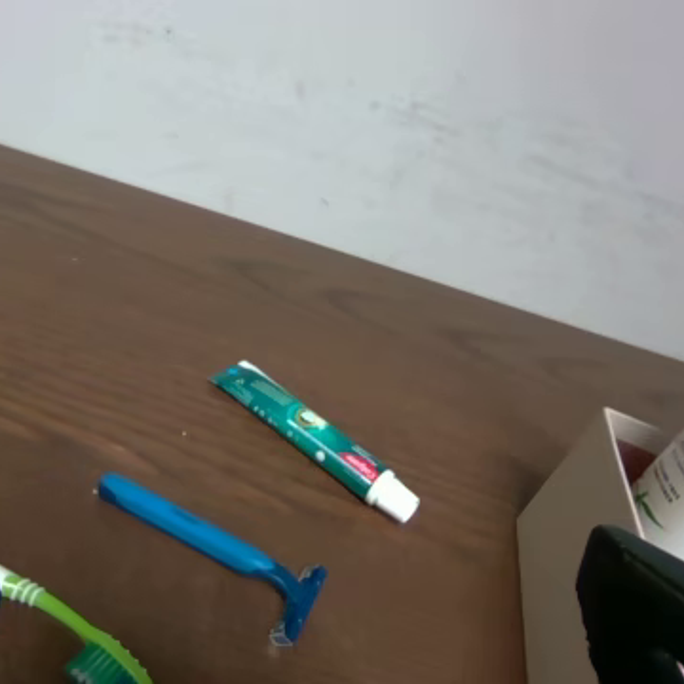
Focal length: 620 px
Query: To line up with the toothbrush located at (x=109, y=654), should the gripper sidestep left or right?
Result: Left
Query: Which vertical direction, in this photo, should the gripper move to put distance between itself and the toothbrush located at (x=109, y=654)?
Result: Up
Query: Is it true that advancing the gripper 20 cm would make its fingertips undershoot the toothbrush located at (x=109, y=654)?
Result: No
